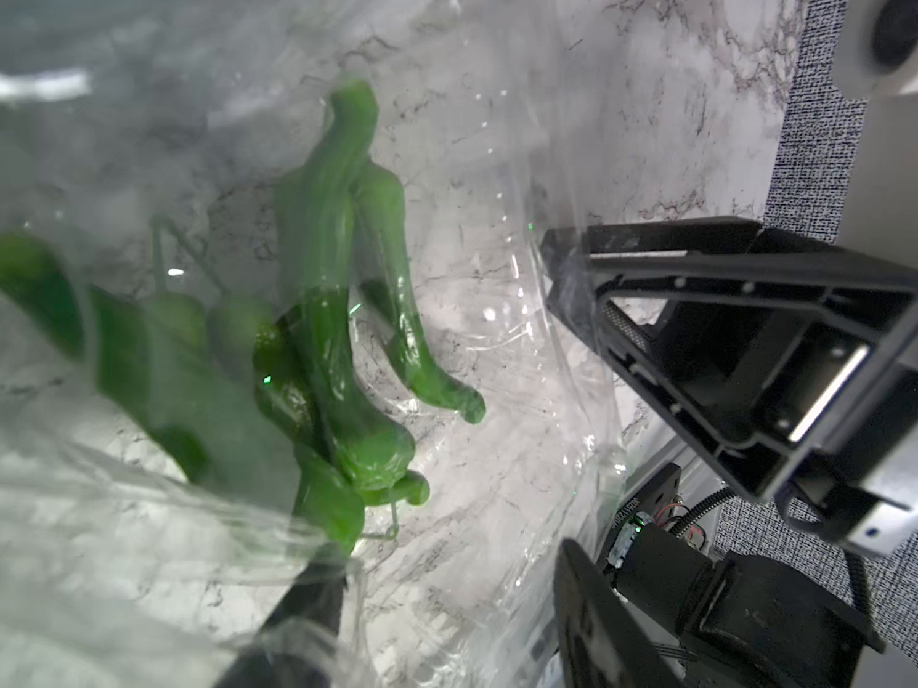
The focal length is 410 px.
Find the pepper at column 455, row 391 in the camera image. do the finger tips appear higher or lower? Lower.
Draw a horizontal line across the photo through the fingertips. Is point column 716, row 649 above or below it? Below.
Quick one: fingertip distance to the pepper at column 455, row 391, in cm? 8.1 cm.
